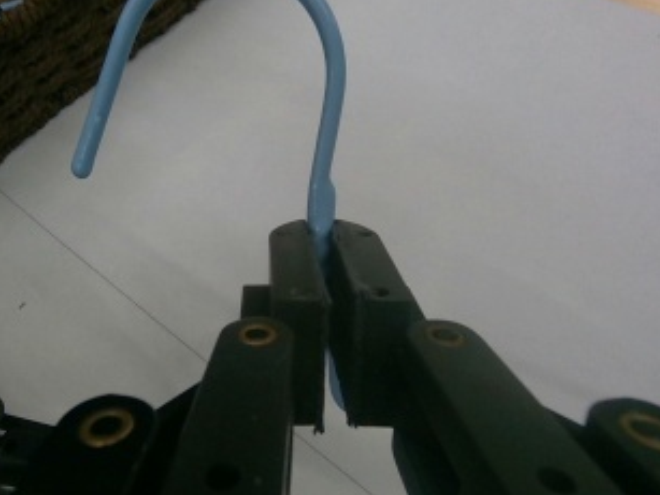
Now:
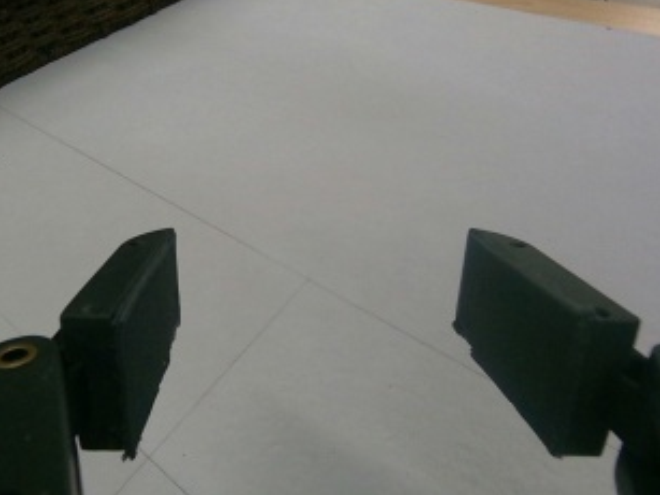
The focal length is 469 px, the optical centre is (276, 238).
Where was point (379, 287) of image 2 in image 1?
out of view
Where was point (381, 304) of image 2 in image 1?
out of view
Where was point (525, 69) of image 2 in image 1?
out of view
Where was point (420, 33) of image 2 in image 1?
[581, 79]
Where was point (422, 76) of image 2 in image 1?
[594, 174]
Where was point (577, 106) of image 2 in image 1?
out of view
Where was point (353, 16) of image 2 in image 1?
[480, 34]
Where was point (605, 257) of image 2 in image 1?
out of view
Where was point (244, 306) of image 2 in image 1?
out of view
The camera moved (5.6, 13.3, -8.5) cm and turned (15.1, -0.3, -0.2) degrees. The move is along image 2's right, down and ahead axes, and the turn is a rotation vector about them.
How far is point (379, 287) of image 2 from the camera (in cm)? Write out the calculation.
Same point in image 1: out of view, so can't triangulate
Depth by eye ≈ 19.5 cm
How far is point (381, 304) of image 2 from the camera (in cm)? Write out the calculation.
Same point in image 1: out of view, so can't triangulate
Depth by eye ≈ 19.0 cm
